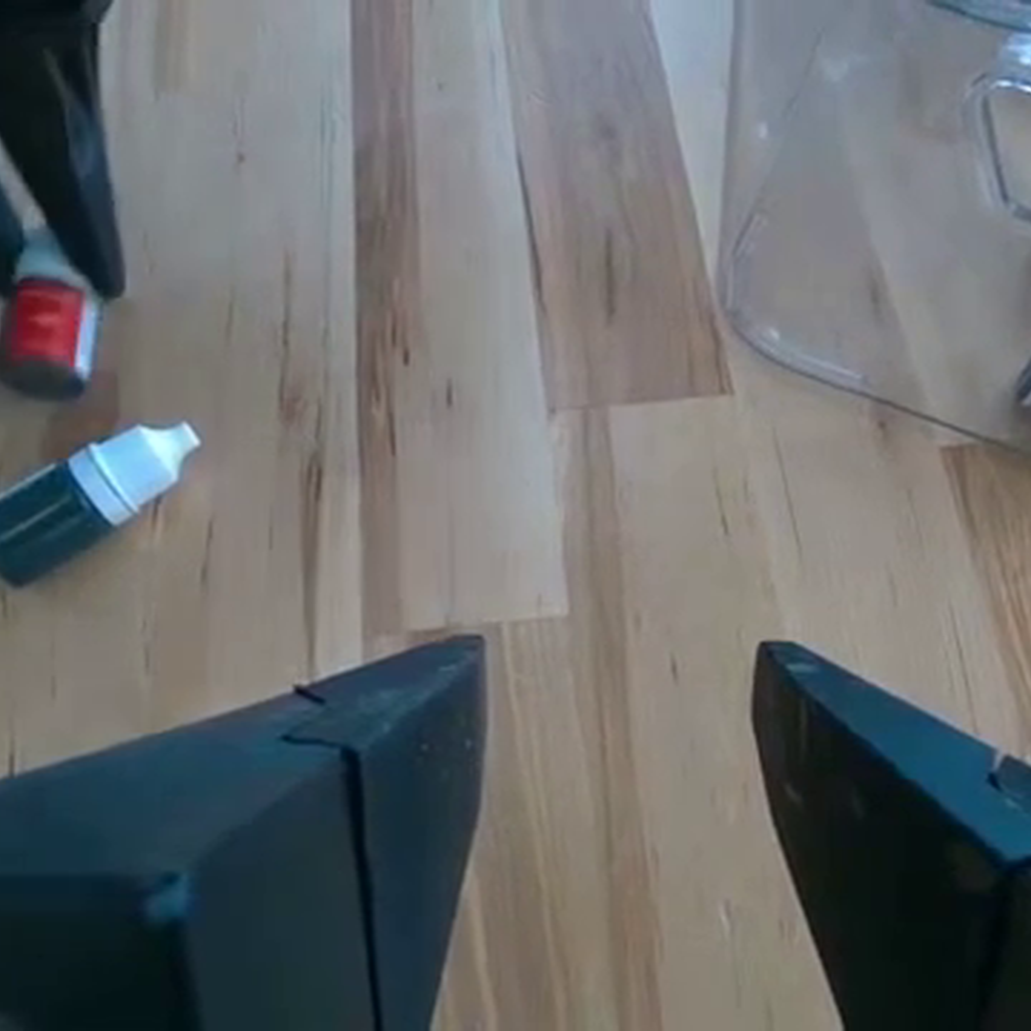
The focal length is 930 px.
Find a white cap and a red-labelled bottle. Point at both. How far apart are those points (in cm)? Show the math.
White cap: pixel (136, 459), depth ~ 19.8 cm
Red-labelled bottle: pixel (52, 310), depth ~ 20.7 cm
Difference in the image plane ~ 4.1 cm
Depth difference = 20.7 - 19.8 = 0.9 cm
Straight-line distance = sqrt(difference in the image plane**2 + depth difference**2) = sqrt(4.1**2 + 0.9**2) = 4.2 cm
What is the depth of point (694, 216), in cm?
23.9
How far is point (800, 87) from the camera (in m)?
0.257
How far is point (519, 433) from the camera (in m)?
0.214
